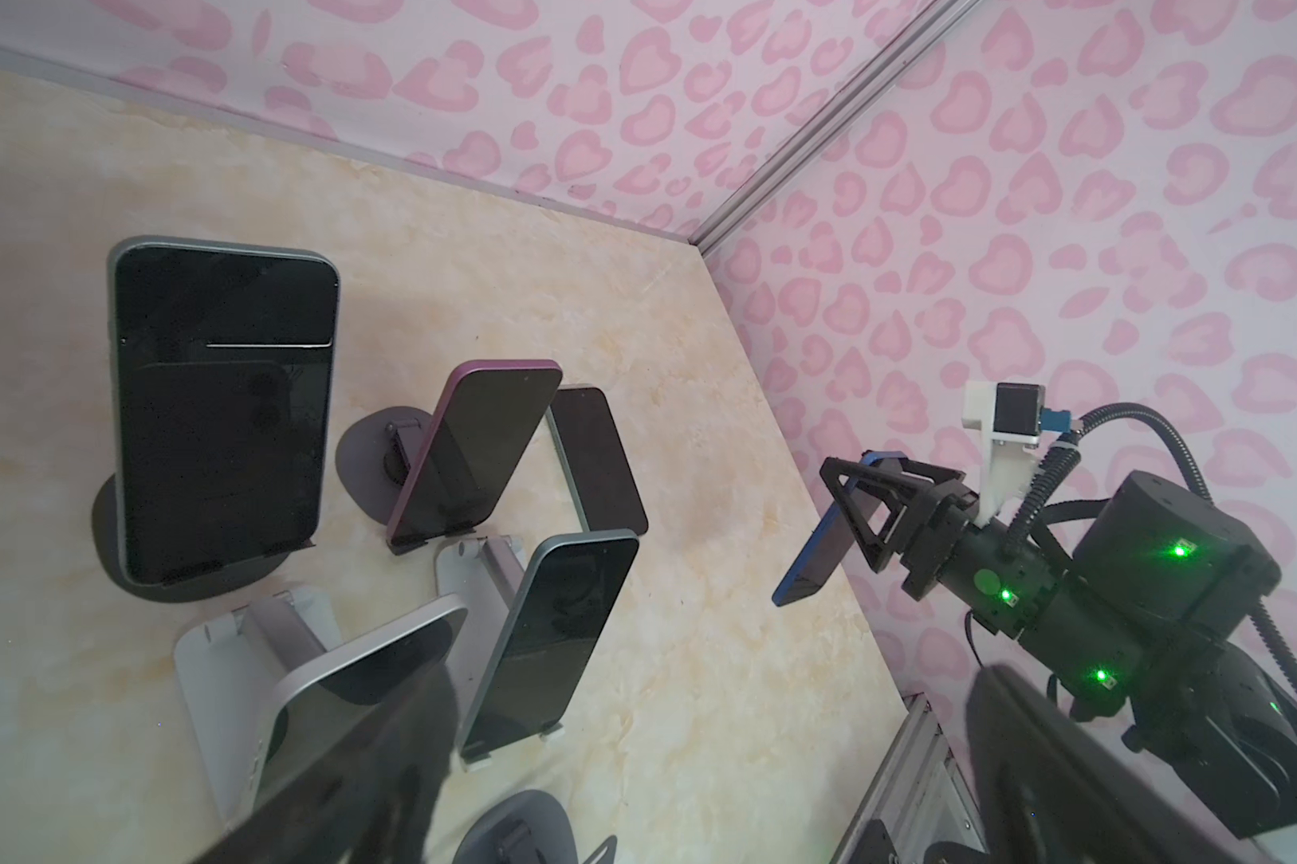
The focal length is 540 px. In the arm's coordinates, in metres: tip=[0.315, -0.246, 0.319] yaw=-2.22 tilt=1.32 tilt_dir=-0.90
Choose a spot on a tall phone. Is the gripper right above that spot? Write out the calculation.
Tall phone: at (224, 315)
Where the gripper would land: (247, 845)
Offset right in the picture ≈ -0.114 m
Offset up in the picture ≈ 0.142 m
Picture right, in the arm's axes = (cos(yaw), sin(yaw)) = (cos(-2.22), sin(-2.22)) = (-0.605, -0.797)
Picture up, in the arm's axes = (-sin(yaw), cos(yaw)) = (0.797, -0.605)
Move = offset right · picture right + offset up · picture up = -0.114 · (-0.605, -0.797) + 0.142 · (0.797, -0.605) = (0.182, 0.005) m
Target = tip + move = (0.315, -0.246) + (0.182, 0.005) = (0.497, -0.241) m
Length of the move = √(0.182² + 0.005²) = 0.182 m
Lined up (within 0.02 m)? 0.182 ≥ 0.02, so no
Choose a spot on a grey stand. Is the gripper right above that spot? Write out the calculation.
Grey stand: at (240, 650)
Where the gripper would land: (247, 845)
Offset right in the picture ≈ -0.042 m
Offset up in the picture ≈ 0.071 m
Picture right, in the arm's axes = (cos(yaw), sin(yaw)) = (cos(-2.22), sin(-2.22)) = (-0.605, -0.797)
Picture up, in the arm's axes = (-sin(yaw), cos(yaw)) = (0.797, -0.605)
Move = offset right · picture right + offset up · picture up = -0.042 · (-0.605, -0.797) + 0.071 · (0.797, -0.605) = (0.082, -0.009) m
Target = tip + move = (0.315, -0.246) + (0.082, -0.009) = (0.397, -0.255) m
Length of the move = √(0.082² + (-0.009)²) = 0.082 m
Lined up (within 0.02 m)? 0.082 ≥ 0.02, so no
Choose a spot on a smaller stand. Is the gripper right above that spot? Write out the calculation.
Smaller stand: at (378, 444)
Where the gripper would land: (247, 845)
Offset right in the picture ≈ -0.027 m (as if seen from straight overhead; perspective puts the point's pixel right of the landing spot)
Offset up in the picture ≈ 0.206 m
Picture right, in the arm's axes = (cos(yaw), sin(yaw)) = (cos(-2.22), sin(-2.22)) = (-0.605, -0.797)
Picture up, in the arm's axes = (-sin(yaw), cos(yaw)) = (0.797, -0.605)
Move = offset right · picture right + offset up · picture up = -0.027 · (-0.605, -0.797) + 0.206 · (0.797, -0.605) = (0.181, -0.103) m
Target = tip + move = (0.315, -0.246) + (0.181, -0.103) = (0.496, -0.349) m
Length of the move = √(0.181² + (-0.103)²) = 0.208 m
Lined up (within 0.02 m)? 0.208 ≥ 0.02, so no
